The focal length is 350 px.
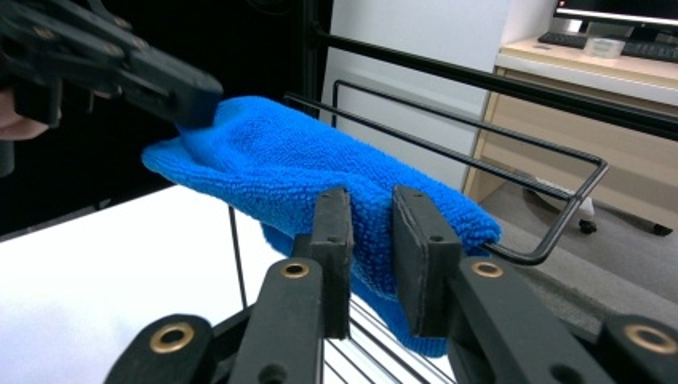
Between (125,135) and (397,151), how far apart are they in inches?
46.86

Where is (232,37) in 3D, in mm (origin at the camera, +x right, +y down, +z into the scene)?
(-432, -629, 1414)

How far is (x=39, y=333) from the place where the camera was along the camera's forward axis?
367 mm

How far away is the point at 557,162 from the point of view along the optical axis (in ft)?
4.064

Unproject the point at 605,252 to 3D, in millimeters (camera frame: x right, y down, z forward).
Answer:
(1113, 252, 1437)

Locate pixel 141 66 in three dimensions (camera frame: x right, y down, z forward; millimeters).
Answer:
(-88, -56, 154)

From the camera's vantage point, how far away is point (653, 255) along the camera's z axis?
1.434 metres

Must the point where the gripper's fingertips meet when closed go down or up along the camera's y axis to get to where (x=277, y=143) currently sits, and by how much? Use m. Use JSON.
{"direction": "up", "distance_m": 0.028}

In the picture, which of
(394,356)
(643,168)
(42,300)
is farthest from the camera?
(643,168)

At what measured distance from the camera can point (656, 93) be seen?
940mm

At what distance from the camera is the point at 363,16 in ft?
5.115

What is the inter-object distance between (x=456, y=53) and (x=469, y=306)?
1.422 m

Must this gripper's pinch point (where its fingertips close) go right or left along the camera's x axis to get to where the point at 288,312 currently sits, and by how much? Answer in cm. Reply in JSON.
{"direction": "left", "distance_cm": 1.7}

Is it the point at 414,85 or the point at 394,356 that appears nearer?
the point at 394,356

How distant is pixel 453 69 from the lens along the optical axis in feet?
3.419

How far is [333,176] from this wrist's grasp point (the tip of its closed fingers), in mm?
17

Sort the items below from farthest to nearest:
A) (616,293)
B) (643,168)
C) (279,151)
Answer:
(616,293) → (643,168) → (279,151)

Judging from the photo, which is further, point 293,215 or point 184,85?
point 184,85

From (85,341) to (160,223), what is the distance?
199 mm

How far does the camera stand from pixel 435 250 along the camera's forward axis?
0.071 metres

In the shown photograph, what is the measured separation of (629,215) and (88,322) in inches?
83.45

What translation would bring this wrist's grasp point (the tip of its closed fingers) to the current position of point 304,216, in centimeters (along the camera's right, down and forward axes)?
(-2.0, 0.2, 0.6)

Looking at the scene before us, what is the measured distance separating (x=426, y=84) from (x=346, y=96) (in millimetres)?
496

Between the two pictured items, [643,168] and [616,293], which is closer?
[643,168]

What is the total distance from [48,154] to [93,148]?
14.1 centimetres

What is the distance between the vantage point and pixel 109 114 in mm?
1336

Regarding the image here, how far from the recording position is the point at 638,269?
4.464 ft
